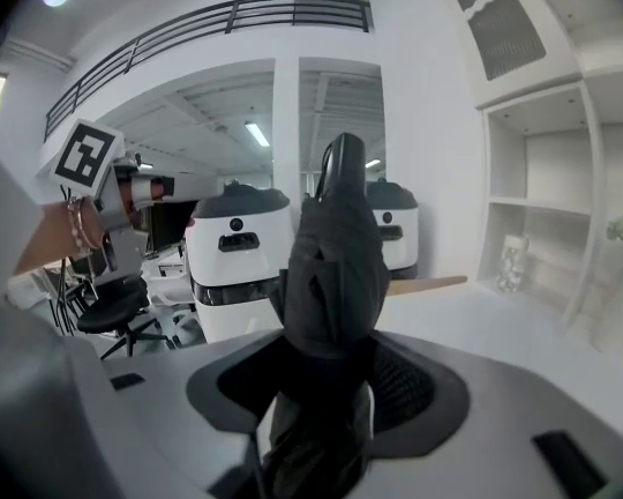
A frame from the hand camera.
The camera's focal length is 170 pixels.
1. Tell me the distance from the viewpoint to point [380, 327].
30.1 centimeters
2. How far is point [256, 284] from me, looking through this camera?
76.2 centimeters
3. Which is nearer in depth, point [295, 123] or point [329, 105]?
point [295, 123]
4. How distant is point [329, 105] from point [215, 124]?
188.4 centimeters
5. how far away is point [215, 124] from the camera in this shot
233.1 centimeters
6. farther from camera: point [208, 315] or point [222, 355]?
point [208, 315]
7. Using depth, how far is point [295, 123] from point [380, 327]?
153.1 centimeters
